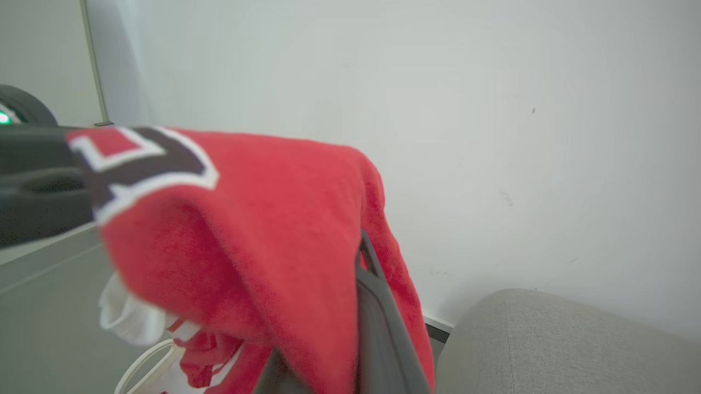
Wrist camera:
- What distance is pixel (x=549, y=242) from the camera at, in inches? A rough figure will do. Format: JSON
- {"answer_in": 20}
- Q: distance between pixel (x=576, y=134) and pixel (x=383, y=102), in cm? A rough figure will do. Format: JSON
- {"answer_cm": 34}
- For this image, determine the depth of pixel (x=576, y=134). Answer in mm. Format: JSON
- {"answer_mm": 421}
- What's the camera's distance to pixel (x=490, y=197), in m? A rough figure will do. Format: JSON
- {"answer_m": 0.52}
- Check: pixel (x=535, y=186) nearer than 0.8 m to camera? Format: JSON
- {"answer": true}
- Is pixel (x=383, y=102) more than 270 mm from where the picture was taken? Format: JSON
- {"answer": true}
